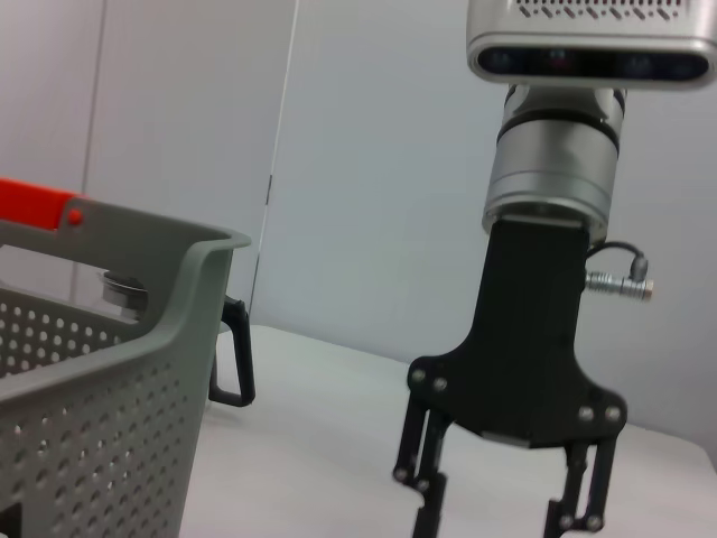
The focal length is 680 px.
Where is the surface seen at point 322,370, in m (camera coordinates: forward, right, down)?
(0.788, -0.033, 0.112)

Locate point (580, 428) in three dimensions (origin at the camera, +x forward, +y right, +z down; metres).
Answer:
(0.297, 0.099, 0.067)

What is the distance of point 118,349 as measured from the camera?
0.245 m

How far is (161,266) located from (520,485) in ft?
1.200

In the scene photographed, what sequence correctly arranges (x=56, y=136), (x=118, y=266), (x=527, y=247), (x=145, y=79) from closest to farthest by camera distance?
(x=527, y=247) → (x=118, y=266) → (x=56, y=136) → (x=145, y=79)

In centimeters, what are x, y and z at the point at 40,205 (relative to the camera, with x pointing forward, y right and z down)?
(39.8, -17.9, -3.9)

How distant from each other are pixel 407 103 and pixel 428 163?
0.267 ft

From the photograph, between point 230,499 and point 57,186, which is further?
point 57,186

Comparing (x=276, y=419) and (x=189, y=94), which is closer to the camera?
(x=276, y=419)

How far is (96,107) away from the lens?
0.593 m

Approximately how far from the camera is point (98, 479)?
25.5 centimetres

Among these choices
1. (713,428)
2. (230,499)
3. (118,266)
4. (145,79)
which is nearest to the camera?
(118,266)

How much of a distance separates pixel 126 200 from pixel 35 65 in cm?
15.7

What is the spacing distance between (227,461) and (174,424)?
8.90 inches

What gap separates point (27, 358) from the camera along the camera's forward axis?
0.405m

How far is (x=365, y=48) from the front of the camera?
890 millimetres

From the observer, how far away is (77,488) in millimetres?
244

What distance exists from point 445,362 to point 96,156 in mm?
418

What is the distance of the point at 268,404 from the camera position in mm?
653

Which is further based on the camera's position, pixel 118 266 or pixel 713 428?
pixel 713 428

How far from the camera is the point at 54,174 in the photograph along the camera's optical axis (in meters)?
0.558

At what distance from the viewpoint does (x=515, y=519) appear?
0.513 metres

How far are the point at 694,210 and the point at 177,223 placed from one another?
0.645 metres
